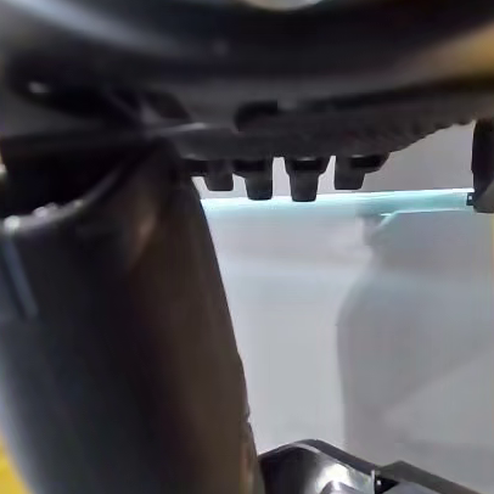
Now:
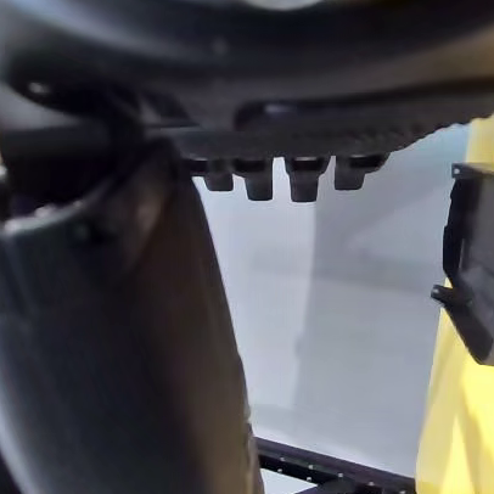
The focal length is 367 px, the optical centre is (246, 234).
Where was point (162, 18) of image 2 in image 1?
on the gripper
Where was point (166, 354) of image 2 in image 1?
on the gripper
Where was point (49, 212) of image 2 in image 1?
on the gripper
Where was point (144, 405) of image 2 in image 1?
on the gripper
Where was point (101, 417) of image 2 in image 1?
on the gripper
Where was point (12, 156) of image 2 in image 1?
on the gripper
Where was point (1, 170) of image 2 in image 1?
on the gripper
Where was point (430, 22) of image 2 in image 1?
on the gripper
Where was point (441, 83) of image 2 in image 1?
on the gripper
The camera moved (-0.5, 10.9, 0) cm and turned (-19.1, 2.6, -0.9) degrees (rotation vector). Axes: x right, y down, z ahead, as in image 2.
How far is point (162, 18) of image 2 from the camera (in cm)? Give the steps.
In image 1: it moves with the camera, so can't triangulate
Depth ~ 4.8 cm
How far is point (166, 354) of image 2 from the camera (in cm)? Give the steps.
In image 1: it moves with the camera, so can't triangulate
Depth ~ 6.1 cm
